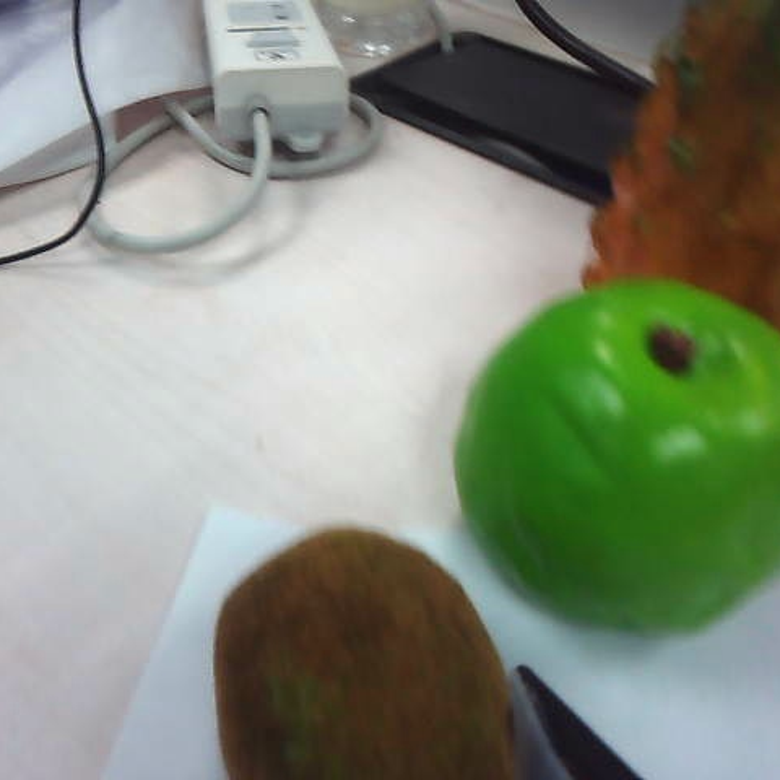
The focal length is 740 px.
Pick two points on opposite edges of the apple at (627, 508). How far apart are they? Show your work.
Physical span ≈ 7.9 cm
Edge pixels: (627, 281), (627, 631)
Span in pixels = 631 − 281 = 350 px
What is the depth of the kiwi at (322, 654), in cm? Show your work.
Physical span ≈ 5.3 cm
Edge pixels: (213, 654), (498, 654)
Span in pixels = 498 − 213 = 285 px
Depth = focal length × physical span ÷ span in pixels = 740 × 5.3 ÷ 285 = 13.8 cm
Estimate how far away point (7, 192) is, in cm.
32.6
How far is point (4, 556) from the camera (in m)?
0.20
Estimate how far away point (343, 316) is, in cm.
26.7
